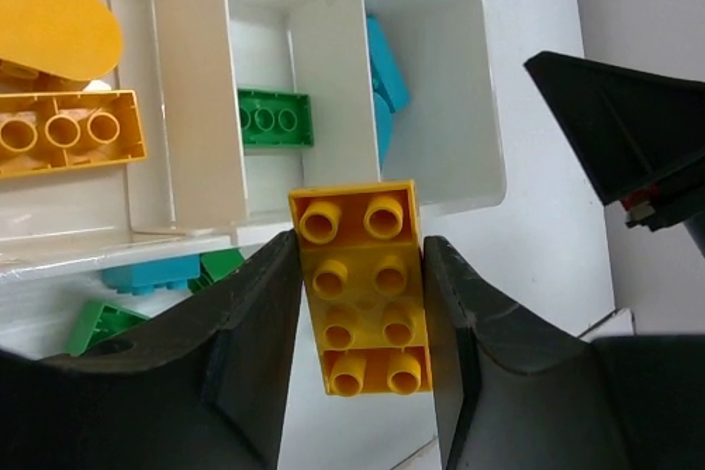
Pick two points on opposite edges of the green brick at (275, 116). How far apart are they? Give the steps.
Physical size ≈ 3.2 cm
Endpoints: (275, 92), (275, 148)
Size in pixels = 148 - 92 = 56 px
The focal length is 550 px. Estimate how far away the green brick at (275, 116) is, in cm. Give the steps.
Depth = focal length × physical size / size in pixels = 550 × 3.2 / 56 = 31.4 cm
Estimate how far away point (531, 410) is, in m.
0.048
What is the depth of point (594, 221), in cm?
69.8
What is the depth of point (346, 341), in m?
0.148
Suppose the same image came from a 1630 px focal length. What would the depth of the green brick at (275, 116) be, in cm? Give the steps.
Depth = focal length × physical size / size in pixels = 1630 × 3.2 / 56 = 93.1 cm
